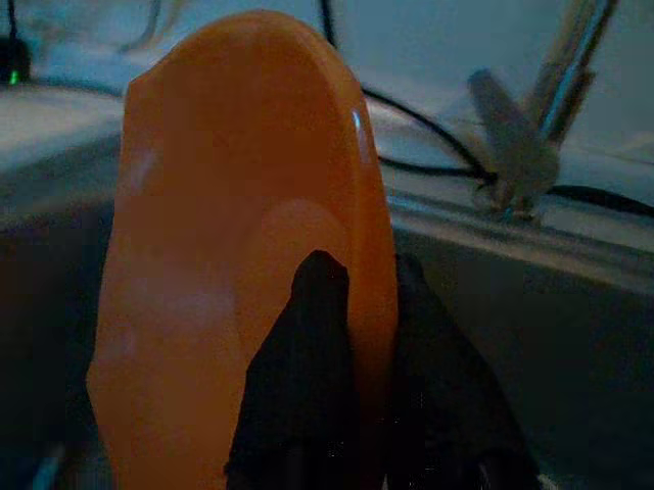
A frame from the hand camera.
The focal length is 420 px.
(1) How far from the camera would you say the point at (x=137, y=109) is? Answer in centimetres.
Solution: around 17.2 cm
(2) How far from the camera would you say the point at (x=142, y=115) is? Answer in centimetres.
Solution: around 17.2 cm
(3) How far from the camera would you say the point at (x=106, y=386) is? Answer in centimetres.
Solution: around 19.3 cm
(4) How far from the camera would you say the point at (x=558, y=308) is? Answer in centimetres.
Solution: around 23.0 cm
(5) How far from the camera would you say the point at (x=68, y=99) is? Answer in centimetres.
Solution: around 31.2 cm
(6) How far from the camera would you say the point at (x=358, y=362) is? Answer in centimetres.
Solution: around 6.7 cm
